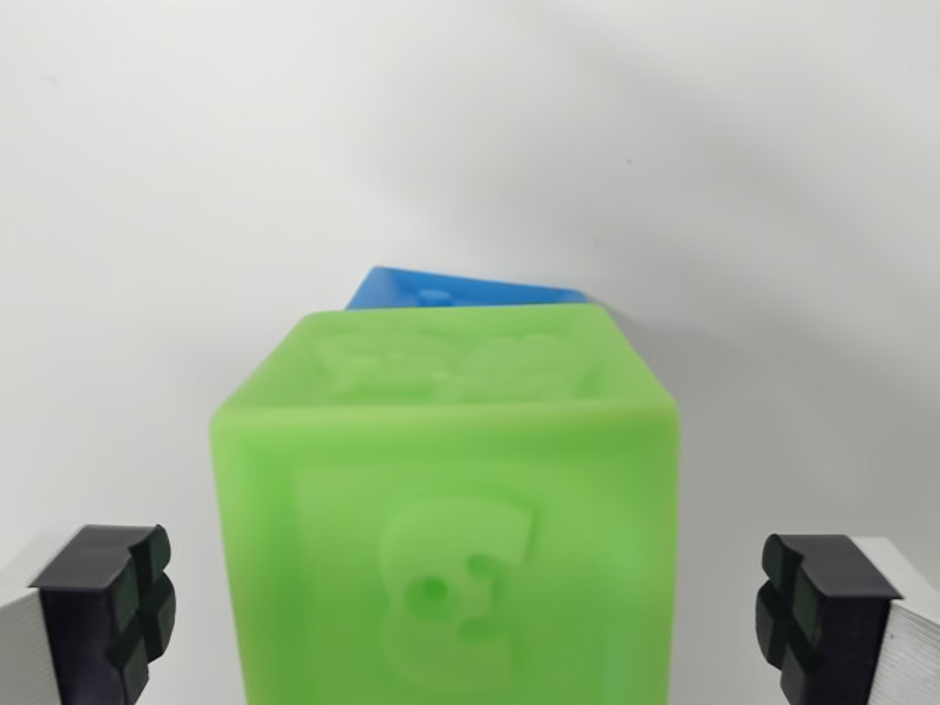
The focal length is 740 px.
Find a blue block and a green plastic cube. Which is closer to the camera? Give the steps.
Blue block: at (387, 287), depth ≈ 16.7 cm
Green plastic cube: at (445, 481), depth ≈ 9.0 cm
Comparison: 9.0 < 16.7
Answer: green plastic cube
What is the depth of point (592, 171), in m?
0.176
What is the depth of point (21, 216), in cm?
18.0
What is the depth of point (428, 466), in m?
0.089
